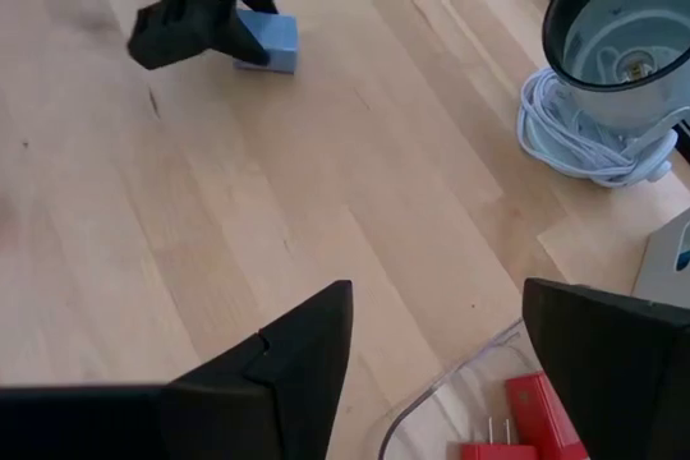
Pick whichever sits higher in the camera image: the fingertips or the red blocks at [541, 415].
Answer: the fingertips
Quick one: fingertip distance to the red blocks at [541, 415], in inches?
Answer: 8.2
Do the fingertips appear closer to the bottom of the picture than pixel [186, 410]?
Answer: no
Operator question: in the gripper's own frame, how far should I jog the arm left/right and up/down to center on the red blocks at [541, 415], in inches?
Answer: right by 3.1 / down by 6.1
